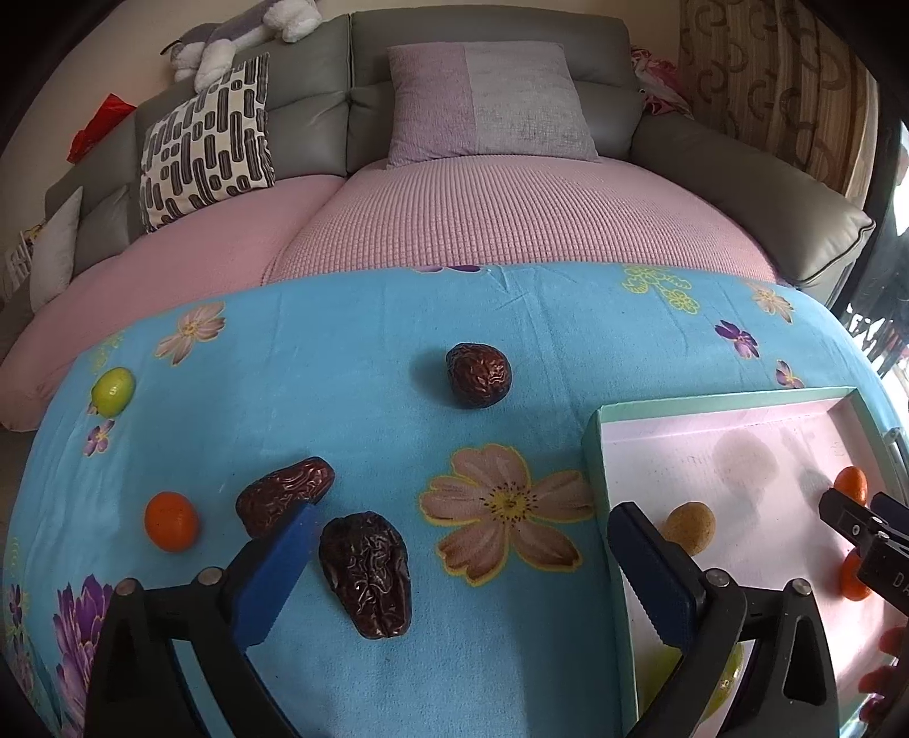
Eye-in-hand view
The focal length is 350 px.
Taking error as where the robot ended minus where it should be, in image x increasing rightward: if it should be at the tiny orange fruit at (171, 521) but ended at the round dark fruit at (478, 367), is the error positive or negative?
positive
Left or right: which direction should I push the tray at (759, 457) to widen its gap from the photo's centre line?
right
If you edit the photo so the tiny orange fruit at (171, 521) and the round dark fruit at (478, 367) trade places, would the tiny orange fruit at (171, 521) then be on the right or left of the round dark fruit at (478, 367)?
right
